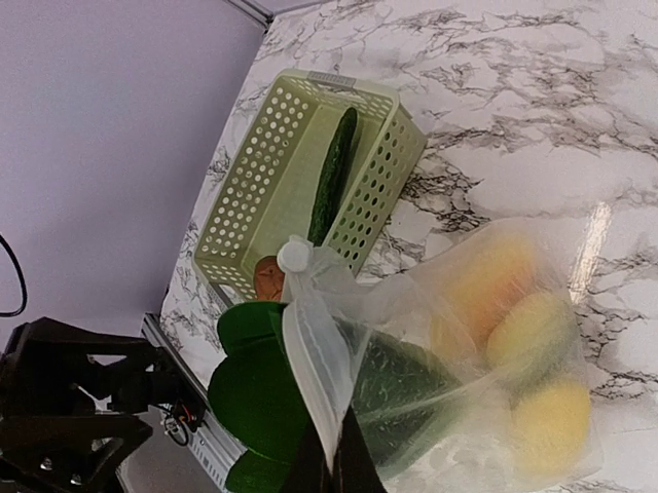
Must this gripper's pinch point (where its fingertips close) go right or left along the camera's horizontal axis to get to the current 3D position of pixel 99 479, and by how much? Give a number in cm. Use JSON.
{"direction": "left", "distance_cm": 12.0}

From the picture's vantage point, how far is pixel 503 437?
223 mm

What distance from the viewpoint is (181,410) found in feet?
1.829

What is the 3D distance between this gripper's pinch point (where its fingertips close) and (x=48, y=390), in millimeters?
165

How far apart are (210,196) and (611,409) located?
65.8cm

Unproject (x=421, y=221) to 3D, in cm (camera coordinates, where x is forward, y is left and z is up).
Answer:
(35.3, -10.3, 2.3)

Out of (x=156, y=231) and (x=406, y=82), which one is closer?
(x=406, y=82)

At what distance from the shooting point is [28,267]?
530 millimetres

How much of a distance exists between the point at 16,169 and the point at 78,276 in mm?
253

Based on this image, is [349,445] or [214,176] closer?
[349,445]

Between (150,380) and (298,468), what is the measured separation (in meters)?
0.596

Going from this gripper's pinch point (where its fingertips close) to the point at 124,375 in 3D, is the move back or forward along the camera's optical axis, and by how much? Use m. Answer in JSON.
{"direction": "forward", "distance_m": 0.099}

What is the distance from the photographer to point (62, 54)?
1.504 ft

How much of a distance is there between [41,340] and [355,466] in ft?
0.622

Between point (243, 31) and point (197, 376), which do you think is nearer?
point (197, 376)

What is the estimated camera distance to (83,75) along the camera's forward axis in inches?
19.77

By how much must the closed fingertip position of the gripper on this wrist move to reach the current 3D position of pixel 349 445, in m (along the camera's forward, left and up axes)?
(-0.021, -0.005, 0.006)

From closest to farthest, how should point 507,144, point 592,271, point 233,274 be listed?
1. point 592,271
2. point 507,144
3. point 233,274

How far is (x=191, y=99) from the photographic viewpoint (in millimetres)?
670

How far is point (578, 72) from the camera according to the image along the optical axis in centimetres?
25.8

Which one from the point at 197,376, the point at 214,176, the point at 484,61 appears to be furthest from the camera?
the point at 214,176

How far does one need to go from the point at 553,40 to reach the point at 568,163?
147 millimetres

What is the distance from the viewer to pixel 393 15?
16.89 inches

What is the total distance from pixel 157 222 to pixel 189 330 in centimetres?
25.2

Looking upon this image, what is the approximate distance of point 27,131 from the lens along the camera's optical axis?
1.514ft

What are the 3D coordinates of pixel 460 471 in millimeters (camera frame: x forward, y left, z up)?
(240, -117, -192)

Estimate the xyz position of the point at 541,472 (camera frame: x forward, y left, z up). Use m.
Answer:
(0.208, -0.180, -0.187)
